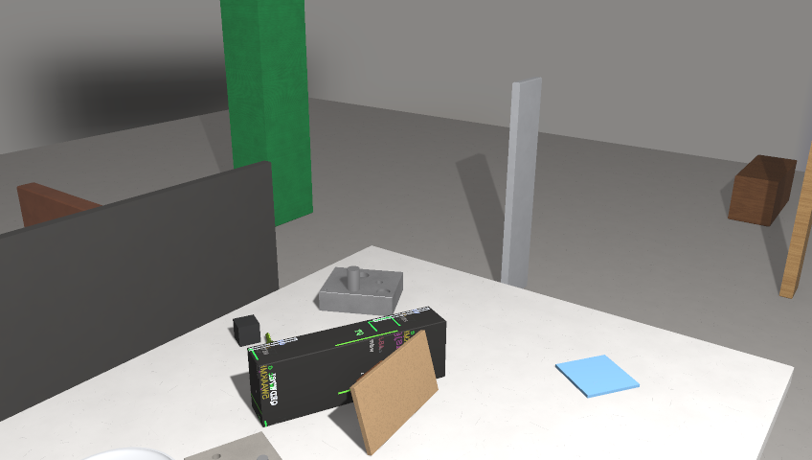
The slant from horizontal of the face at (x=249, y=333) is 90°.
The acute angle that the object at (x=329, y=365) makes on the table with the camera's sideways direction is 27°.
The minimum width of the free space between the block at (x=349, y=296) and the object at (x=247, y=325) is 11.1 centimetres.
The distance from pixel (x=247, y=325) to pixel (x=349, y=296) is 16.5 centimetres.
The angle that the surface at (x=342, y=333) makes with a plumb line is 90°.
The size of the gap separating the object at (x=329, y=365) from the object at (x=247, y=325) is 14.7 centimetres.
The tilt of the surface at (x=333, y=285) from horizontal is 0°.
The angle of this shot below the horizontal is 21°.
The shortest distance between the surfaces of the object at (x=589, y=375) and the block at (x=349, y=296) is 26.0 centimetres.
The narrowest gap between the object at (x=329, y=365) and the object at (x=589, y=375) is 15.0 centimetres.
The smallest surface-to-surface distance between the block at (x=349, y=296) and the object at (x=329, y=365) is 13.5 centimetres.
